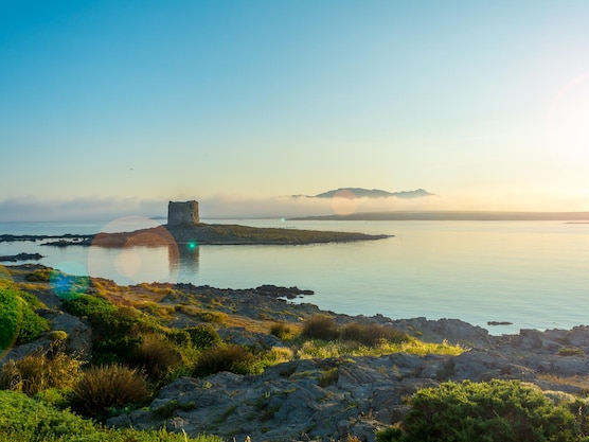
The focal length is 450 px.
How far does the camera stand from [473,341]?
27002 mm

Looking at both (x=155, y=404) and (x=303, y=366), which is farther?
(x=303, y=366)

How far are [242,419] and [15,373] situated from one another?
5620 millimetres

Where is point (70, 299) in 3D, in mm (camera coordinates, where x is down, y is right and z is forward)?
(3067, -8745, 17326)

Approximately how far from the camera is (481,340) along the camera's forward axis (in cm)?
2719

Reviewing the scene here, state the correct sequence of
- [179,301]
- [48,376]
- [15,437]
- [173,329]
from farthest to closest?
1. [179,301]
2. [173,329]
3. [48,376]
4. [15,437]

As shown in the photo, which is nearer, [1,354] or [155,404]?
[155,404]

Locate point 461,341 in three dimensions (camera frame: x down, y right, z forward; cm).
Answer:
(714, 982, 2696)

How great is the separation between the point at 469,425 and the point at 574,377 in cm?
767

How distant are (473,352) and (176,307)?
18884mm

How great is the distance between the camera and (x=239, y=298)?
4166cm

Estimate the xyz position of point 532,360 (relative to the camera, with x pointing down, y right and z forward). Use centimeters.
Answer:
(394, 668, 1292)

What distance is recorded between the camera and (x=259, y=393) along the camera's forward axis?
9.99m

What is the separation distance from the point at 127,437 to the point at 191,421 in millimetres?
2086

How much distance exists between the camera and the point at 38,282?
22.3 meters

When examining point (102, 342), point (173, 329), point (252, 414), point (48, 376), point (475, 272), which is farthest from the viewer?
point (475, 272)

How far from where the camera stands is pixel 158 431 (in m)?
7.64

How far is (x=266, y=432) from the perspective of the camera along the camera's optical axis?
25.7 ft

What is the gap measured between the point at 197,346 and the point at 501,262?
6989 cm

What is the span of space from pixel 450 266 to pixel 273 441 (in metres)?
67.6

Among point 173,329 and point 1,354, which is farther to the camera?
point 173,329

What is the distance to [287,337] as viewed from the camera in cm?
2137

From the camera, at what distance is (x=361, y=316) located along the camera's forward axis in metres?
32.6
